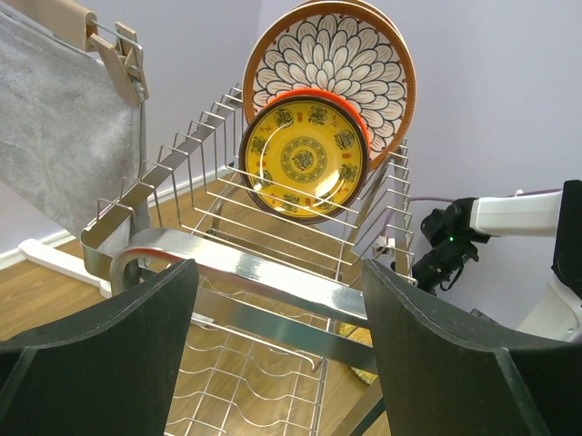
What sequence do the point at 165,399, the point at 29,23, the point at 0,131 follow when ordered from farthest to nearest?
the point at 0,131 > the point at 29,23 > the point at 165,399

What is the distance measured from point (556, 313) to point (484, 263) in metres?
0.366

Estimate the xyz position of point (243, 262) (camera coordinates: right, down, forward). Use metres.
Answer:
(-0.029, 0.023, 0.204)

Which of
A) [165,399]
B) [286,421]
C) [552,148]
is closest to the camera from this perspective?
[165,399]

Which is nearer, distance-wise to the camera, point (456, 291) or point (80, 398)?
point (80, 398)

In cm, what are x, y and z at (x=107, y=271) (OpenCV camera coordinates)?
(-13.1, 3.5, 25.0)

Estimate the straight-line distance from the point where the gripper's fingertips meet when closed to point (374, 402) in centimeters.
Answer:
16.0

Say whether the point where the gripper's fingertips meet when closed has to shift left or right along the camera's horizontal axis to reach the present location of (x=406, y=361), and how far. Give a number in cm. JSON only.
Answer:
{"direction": "right", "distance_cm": 3.6}

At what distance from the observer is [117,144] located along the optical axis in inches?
12.27

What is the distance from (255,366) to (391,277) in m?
0.499

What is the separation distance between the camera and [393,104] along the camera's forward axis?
42.5 cm

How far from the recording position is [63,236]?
697 millimetres

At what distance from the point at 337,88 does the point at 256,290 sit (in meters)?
0.320

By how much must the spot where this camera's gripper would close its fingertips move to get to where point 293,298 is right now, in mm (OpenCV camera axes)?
(6, 24, 49)

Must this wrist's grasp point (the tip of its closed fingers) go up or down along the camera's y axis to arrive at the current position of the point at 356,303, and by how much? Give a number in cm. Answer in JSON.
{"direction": "down", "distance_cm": 2.8}

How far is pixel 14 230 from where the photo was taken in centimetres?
63.1

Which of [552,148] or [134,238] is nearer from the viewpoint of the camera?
[134,238]

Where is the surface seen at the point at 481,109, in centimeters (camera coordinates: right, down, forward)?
(34.3, -20.6, 64.4)

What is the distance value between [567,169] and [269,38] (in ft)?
1.811

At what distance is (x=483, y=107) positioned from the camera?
641mm

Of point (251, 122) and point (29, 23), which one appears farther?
point (251, 122)

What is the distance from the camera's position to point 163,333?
0.112 metres

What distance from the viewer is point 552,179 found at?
625 millimetres

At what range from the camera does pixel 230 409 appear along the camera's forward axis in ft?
1.644

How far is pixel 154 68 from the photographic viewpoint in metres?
0.681

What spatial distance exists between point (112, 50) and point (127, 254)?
144 mm

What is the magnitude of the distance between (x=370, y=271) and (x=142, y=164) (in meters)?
0.253
